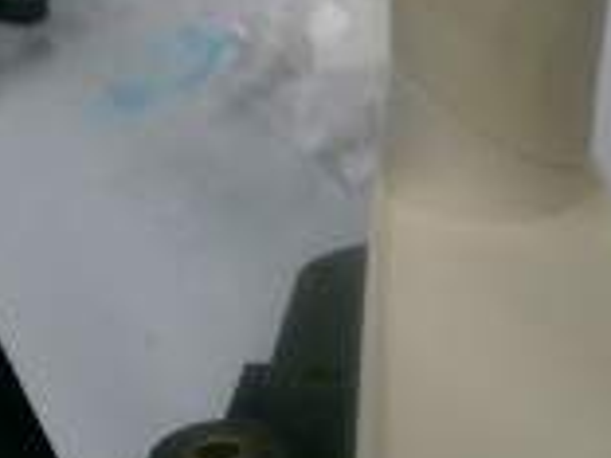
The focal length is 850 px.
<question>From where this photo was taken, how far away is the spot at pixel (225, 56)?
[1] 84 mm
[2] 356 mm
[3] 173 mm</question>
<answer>2</answer>
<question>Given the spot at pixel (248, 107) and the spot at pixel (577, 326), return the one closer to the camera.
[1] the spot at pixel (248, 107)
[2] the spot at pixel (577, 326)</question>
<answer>2</answer>
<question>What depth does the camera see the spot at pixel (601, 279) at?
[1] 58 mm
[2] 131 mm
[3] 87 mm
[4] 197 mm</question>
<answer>3</answer>
